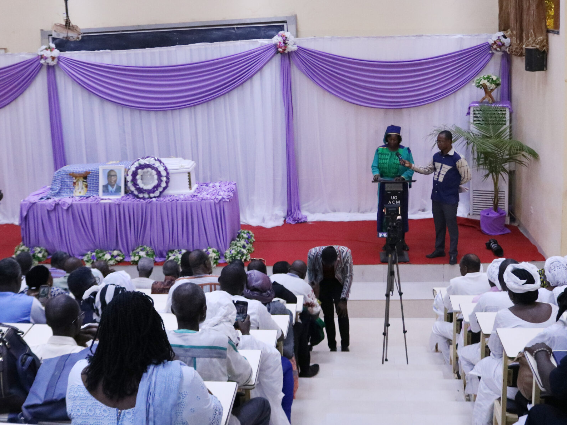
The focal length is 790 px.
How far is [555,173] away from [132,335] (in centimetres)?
654

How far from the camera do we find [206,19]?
1026 centimetres

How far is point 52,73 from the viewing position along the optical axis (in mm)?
10153

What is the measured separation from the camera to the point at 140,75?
10.1 metres

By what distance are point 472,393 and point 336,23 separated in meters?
6.49

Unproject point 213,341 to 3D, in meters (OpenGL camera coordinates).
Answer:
(-0.29, -0.53, -3.24)

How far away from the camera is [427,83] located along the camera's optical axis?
9.93 meters

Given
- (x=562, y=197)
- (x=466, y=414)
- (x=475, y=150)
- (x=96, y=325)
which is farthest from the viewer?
(x=475, y=150)

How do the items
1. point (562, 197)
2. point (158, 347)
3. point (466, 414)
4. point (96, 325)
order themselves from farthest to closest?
point (562, 197), point (466, 414), point (96, 325), point (158, 347)

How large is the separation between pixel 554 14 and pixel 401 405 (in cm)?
504

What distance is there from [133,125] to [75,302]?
7.29 metres

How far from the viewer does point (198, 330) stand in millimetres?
3323

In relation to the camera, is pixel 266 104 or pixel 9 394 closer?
pixel 9 394

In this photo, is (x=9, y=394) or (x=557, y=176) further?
(x=557, y=176)

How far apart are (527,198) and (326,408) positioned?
5628 mm

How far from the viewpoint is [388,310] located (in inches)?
247

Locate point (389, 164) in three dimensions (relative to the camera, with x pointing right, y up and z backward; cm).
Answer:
(115, 52, -866)

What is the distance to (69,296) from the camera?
333 centimetres

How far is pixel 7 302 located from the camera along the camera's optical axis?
4.50 m

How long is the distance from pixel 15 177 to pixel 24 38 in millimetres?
1903

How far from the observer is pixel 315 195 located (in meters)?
10.5

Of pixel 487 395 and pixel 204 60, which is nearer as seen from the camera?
pixel 487 395

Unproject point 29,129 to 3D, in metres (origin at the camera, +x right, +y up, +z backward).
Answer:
(-3.45, 1.13, -10.43)
